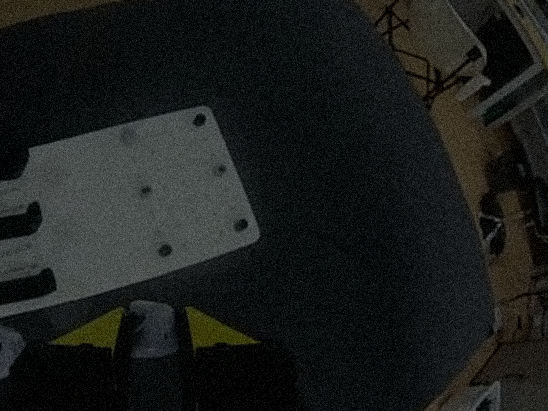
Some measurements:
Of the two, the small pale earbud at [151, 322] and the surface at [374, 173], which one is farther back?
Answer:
surface at [374, 173]
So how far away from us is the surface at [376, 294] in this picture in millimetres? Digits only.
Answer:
413
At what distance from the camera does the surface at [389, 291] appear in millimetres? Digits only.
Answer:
423
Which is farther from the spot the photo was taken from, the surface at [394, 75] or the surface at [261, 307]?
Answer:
surface at [394, 75]
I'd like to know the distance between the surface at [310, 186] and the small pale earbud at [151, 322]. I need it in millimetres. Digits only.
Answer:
325
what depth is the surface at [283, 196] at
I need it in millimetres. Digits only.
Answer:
391
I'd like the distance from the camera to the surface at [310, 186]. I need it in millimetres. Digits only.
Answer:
410
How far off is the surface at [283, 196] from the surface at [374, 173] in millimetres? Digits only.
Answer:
147
